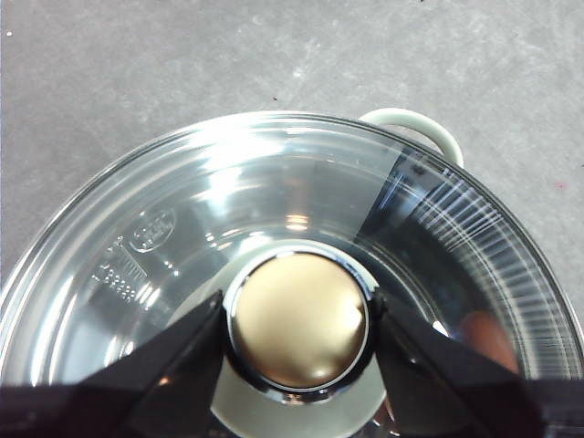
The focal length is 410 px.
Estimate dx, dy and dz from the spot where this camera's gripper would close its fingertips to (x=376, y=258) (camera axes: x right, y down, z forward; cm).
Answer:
(4.8, -0.3, 12.1)

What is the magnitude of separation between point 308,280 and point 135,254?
12.5cm

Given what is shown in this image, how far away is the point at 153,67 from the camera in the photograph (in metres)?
0.418

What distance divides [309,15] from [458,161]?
0.313 meters

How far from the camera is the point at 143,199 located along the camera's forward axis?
0.203 meters

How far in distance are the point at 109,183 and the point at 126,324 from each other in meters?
0.071

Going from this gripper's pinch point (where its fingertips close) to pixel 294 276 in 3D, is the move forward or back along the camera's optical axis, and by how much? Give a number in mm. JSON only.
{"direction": "back", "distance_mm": 18}

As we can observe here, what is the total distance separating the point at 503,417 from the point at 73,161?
1.274ft

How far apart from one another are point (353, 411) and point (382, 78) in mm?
368

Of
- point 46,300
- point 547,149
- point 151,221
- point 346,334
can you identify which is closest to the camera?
point 346,334

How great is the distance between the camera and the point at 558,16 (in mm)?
487

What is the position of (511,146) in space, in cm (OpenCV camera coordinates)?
(20.4, -7.0, 39.9)

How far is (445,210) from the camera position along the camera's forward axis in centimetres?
21.9

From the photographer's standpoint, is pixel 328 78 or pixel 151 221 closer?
pixel 151 221

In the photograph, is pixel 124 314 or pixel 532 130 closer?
pixel 124 314

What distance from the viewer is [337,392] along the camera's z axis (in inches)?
4.25

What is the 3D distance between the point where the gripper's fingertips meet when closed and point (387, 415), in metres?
0.094

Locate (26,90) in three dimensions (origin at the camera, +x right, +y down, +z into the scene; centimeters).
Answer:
(-26.1, -12.4, 39.9)

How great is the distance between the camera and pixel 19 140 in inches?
14.74

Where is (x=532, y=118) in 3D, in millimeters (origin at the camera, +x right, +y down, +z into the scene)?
(233, -101, 415)

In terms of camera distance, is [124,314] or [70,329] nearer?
[70,329]

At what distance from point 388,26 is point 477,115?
0.477ft

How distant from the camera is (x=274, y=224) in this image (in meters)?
0.241

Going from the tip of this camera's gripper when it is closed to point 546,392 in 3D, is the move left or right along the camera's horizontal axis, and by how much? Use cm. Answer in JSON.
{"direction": "right", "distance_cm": 3.3}

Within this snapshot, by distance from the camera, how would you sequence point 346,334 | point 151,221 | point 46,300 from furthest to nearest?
point 151,221
point 46,300
point 346,334

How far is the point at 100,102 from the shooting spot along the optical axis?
15.59 inches

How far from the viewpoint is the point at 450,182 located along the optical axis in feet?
0.712
